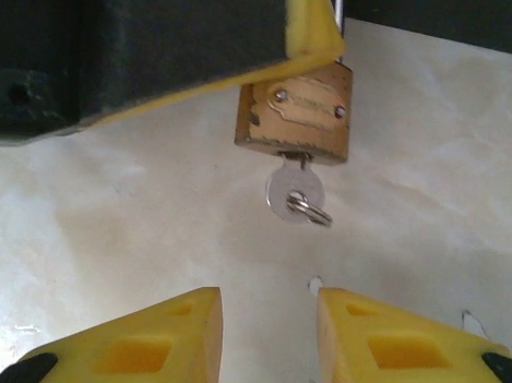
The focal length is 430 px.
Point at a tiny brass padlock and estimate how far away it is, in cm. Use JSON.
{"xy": [300, 112], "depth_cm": 10.5}
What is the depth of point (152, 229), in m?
0.149
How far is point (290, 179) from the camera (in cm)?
11.0
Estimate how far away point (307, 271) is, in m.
0.145
